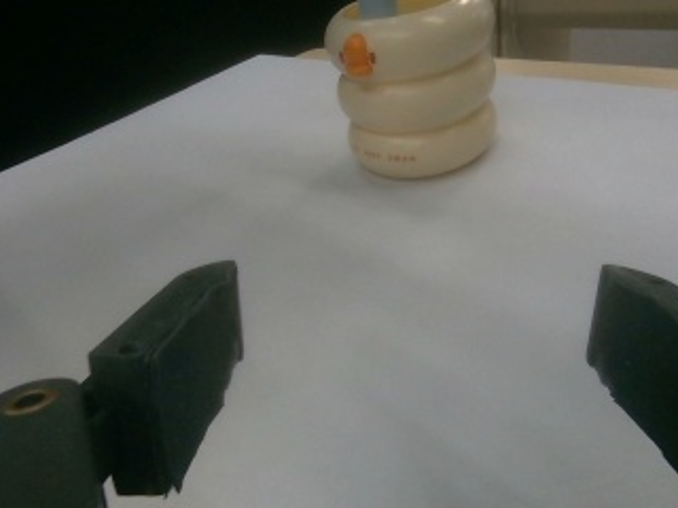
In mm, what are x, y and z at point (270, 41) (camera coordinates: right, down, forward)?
(-99, -311, 679)

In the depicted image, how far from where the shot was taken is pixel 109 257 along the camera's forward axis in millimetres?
304

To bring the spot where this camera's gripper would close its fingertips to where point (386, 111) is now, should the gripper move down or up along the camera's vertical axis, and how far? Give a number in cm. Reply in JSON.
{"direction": "up", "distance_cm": 9.3}

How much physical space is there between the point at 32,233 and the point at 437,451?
331 millimetres

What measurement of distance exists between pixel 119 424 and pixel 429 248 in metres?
0.20

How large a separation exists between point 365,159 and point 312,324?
0.435 feet

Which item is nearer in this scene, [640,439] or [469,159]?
[640,439]

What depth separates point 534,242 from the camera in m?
0.23

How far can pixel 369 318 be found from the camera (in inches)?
8.48

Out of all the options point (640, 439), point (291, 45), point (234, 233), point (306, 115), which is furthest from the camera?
point (291, 45)

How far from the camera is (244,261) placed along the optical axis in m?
0.27

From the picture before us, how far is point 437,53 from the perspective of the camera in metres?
0.25

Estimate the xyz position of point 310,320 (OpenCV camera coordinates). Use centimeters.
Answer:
(-1.3, 3.2, 22.3)

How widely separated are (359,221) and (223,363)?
198 mm

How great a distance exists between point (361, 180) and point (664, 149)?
0.629 feet

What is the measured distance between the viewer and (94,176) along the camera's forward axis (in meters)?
0.41

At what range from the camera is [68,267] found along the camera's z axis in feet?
1.00

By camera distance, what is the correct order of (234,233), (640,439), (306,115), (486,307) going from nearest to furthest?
(640,439), (486,307), (234,233), (306,115)

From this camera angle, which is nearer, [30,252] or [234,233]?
[234,233]

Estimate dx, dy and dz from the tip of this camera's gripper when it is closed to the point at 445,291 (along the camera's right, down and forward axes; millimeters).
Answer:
(35, 9, 107)

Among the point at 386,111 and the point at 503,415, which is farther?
the point at 386,111

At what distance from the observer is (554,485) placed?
0.14m

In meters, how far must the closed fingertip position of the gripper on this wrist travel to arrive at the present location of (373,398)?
0.09

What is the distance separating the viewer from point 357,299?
0.23 metres

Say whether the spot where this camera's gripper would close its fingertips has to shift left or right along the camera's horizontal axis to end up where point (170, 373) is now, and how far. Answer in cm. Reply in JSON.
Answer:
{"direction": "left", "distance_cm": 4.2}

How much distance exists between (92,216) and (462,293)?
280mm

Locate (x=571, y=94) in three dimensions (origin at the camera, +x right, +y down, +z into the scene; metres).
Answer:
(0.184, -0.127, 0.351)
